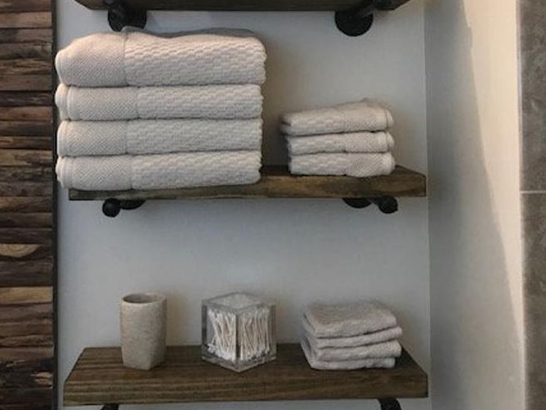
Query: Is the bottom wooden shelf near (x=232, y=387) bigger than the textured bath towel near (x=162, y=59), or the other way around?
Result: the bottom wooden shelf
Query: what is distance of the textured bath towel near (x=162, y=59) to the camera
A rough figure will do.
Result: about 1.3 meters
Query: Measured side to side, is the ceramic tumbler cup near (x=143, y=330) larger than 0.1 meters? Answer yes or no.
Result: no
